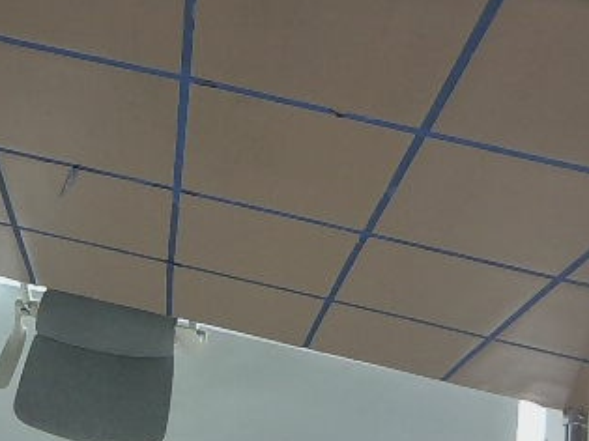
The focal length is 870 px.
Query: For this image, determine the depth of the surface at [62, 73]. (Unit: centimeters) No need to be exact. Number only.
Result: 88
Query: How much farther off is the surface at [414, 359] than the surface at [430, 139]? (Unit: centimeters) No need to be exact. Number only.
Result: 58
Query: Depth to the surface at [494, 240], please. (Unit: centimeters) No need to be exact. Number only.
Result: 104
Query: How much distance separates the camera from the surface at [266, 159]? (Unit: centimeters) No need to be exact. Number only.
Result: 96
